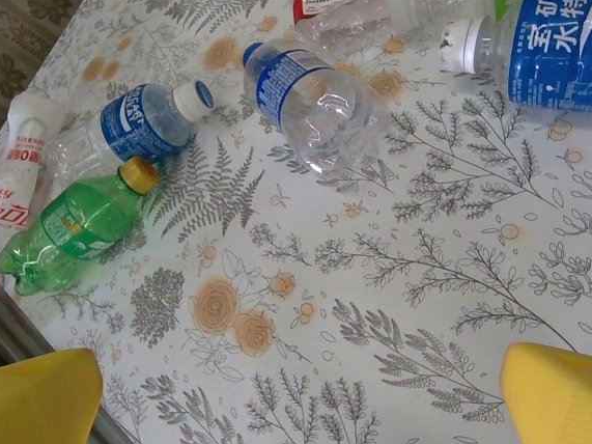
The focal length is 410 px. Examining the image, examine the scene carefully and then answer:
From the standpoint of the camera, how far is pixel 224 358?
0.283 meters

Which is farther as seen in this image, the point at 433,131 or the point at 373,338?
the point at 433,131

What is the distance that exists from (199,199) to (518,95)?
0.246m

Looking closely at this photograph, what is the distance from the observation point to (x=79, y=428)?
86 millimetres

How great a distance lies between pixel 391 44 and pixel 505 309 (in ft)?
0.687

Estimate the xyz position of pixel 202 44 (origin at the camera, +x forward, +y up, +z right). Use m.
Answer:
(0.419, 0.187, -0.098)

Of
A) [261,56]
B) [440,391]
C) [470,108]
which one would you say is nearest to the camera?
[440,391]

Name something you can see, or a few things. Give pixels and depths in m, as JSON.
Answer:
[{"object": "blue-label bottle", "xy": [305, 94], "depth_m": 0.244}, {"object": "green bottle", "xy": [76, 228], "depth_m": 0.326}]

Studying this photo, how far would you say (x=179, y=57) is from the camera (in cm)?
43.0

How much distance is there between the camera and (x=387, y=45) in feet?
1.012

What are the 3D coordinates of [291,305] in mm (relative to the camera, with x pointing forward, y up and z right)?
(273, -56, -3)

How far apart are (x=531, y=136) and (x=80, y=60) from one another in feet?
1.806

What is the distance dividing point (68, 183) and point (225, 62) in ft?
0.611

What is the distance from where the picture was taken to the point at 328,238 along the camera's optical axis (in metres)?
0.277

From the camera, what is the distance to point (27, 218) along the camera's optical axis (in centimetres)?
46.0

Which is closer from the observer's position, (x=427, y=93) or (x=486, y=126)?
(x=486, y=126)

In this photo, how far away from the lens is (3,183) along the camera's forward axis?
1.410 feet

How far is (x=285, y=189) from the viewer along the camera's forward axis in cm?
30.7
